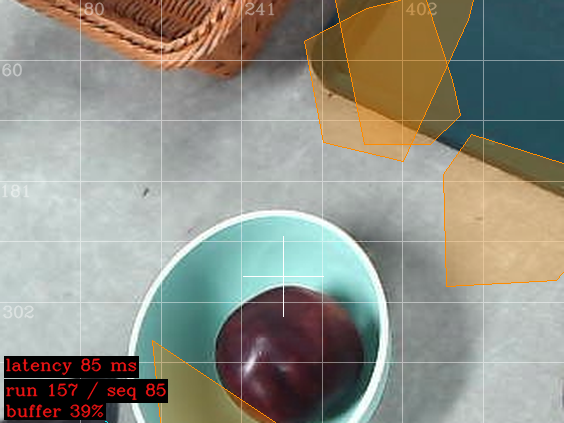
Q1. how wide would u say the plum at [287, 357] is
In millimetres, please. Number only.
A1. 60

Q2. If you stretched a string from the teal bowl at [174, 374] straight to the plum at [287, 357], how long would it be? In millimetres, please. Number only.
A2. 69

